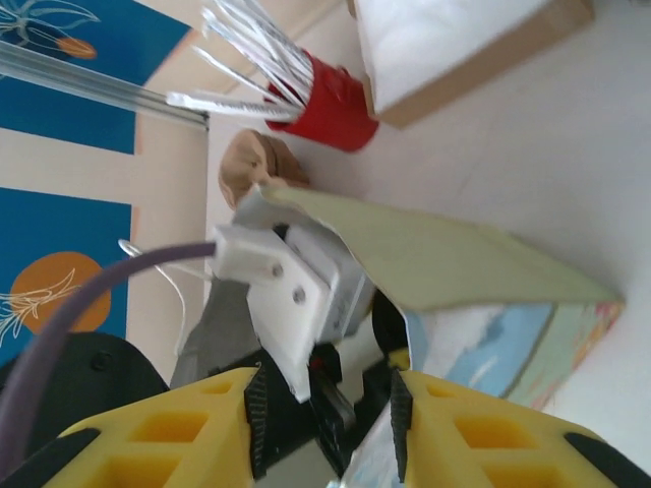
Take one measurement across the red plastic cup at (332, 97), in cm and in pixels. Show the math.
True size: about 8.7 cm
Endpoints: (315, 140), (345, 69)
Size in pixels = sqrt((345 - 315)^2 + (140 - 69)^2) = 77 px
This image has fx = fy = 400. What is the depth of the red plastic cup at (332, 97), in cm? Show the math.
Distance = focal length * true size / size in pixels = 400 * 8.7 / 77 = 45.2 cm
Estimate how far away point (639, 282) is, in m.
0.294
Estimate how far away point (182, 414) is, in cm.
7.2
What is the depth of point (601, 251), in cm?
31.3
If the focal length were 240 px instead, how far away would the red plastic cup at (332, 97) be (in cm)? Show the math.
Distance = focal length * true size / size in pixels = 240 * 8.7 / 77 = 27.1 cm
